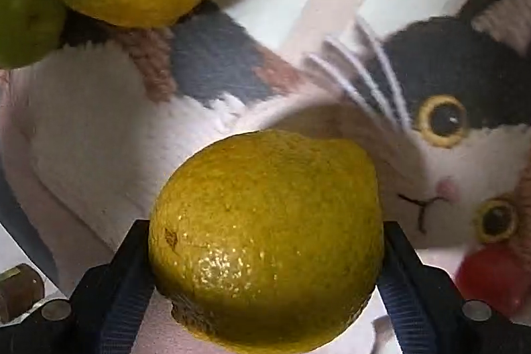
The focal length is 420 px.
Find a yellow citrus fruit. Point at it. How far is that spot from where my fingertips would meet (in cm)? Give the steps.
Where the fingertips would meet: at (268, 236), depth ~ 12.9 cm
Yellow citrus fruit: at (265, 230), depth ~ 8.4 cm
Forward = object depth - fingertip depth = 8.4 - 12.9 = -4.5 cm
Right of the fingertips ~ -0.1 cm
Down from the fingertips ~ -1.4 cm
Total distance = sqrt(forward**2 + right**2 + down**2) = sqrt((-4.5)**2 + (-0.1)**2 + (-1.4)**2) = 4.7 cm
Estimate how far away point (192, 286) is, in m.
0.085
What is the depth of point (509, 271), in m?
0.107
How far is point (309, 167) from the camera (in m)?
0.095
